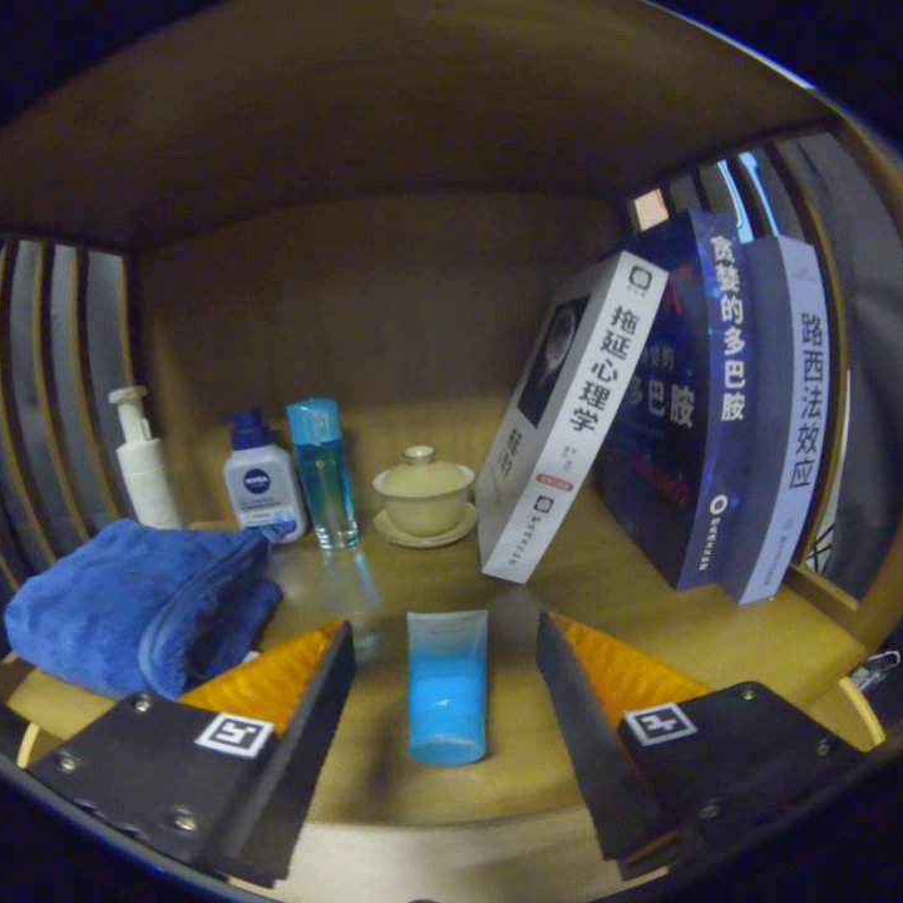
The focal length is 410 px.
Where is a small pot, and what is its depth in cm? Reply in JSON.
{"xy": [420, 487], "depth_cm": 30.6}
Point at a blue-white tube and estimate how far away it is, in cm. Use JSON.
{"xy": [454, 681], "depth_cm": 15.5}
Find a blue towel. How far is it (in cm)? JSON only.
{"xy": [142, 616], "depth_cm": 14.8}
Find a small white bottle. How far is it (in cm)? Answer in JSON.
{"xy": [260, 472], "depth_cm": 31.9}
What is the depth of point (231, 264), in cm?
31.3
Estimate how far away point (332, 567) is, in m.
0.31
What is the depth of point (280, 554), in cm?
33.1
